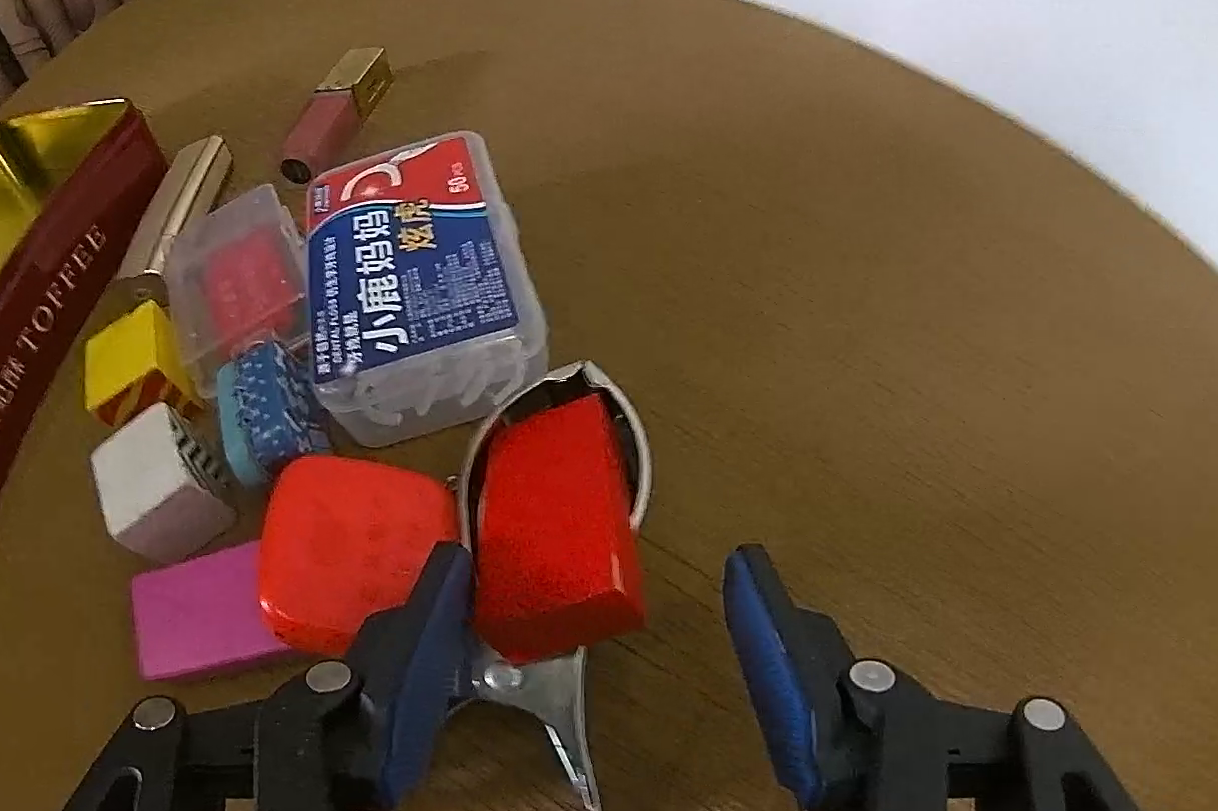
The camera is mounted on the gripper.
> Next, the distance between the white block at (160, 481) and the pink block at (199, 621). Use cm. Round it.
It's about 4cm.
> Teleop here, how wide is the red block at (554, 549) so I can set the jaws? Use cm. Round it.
My estimate is 3cm.
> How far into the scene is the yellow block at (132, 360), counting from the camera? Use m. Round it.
The depth is 0.14m.
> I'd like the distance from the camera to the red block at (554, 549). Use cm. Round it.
11cm, roughly.
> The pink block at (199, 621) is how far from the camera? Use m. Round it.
0.13m, roughly.
